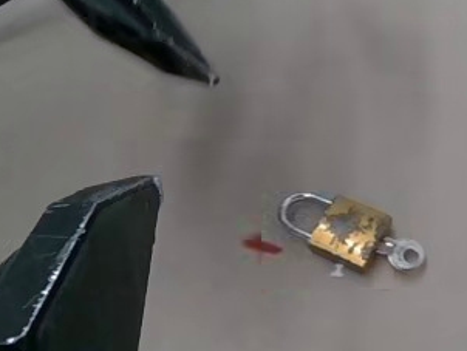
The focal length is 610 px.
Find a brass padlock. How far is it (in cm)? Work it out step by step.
Location: (350, 234)
Opposite edges: (281, 203), (423, 262)
Apparent size = sqrt((423 - 281)**2 + (262 - 203)**2) = 154 px
True size ~ 6.1 cm
Depth = focal length * true size / apparent size = 610 * 6.1 / 154 = 24.2 cm
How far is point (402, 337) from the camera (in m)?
0.21
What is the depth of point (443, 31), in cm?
30.7
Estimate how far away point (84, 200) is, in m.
0.08
